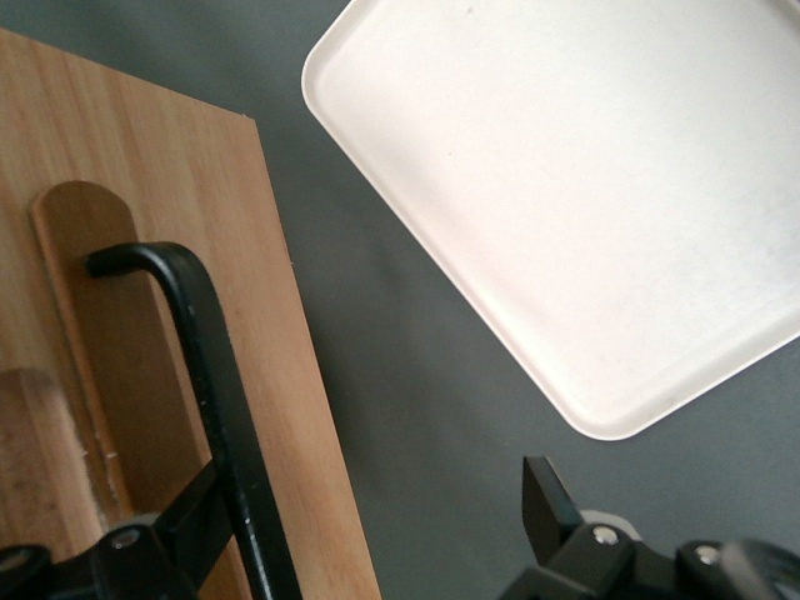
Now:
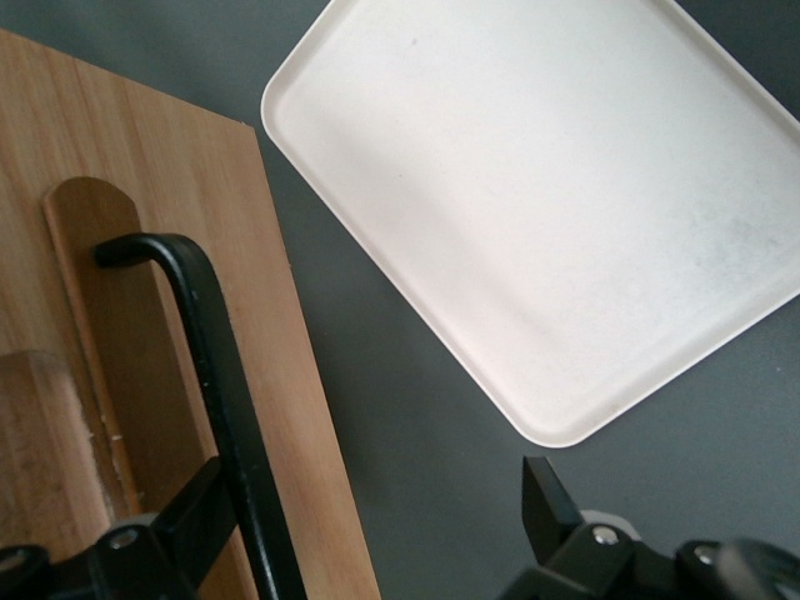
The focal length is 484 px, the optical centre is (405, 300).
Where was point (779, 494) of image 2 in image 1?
out of view
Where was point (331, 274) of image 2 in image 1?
[372, 256]
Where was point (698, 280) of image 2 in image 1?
[768, 270]
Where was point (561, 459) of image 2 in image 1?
[611, 452]
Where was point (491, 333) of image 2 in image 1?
[543, 320]
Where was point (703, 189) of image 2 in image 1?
[780, 173]
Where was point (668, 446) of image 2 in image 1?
[725, 441]
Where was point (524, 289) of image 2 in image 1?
[580, 276]
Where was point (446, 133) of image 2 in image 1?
[502, 109]
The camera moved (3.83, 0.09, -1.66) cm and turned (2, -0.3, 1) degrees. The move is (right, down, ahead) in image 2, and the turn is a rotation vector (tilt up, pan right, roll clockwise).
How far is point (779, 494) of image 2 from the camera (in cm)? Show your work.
Same point in image 1: out of view, so can't triangulate
Depth ≈ 33.3 cm
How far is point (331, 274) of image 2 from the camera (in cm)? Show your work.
Same point in image 1: (372, 256)
Lens distortion: small
Without the rotation = (372, 256) rotated by (-2, 0.3, -1) degrees = (374, 274)
Disparity in x = 374 - 331 = 43 px
Pixels from centre = 374 - 405 = -31 px
Depth = (focal length · move right - pixels from centre · move ahead) / disparity = (484 · 3.83 - (-31) · (-1.66)) / 43 = (1853.72 - 51.46) / 43 = 1802.26 / 43 = 41.9 cm
